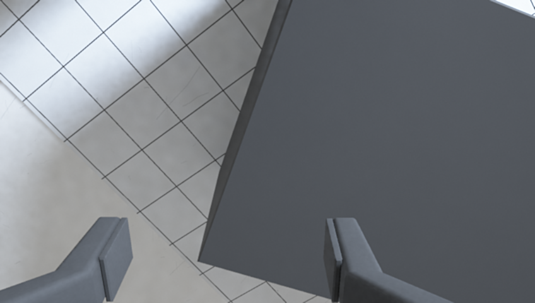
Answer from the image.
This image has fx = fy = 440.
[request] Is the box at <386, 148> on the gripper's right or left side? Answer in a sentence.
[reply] The side of the gripper that the box at <386, 148> is on is the right.
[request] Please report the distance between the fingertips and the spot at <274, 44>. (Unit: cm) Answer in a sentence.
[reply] The spot at <274, 44> sits 9.1 centimeters from the gripper's fingertips.
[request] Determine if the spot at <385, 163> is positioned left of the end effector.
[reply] nope
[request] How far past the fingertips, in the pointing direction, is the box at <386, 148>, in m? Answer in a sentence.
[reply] The remaining forward travel before the fingers are even with the box at <386, 148> is 0.081 meters.
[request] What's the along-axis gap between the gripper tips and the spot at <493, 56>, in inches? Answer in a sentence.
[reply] The approach depth from the fingertips to the spot at <493, 56> is about 3.1 inches.
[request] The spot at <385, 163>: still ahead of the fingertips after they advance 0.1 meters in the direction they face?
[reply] nope
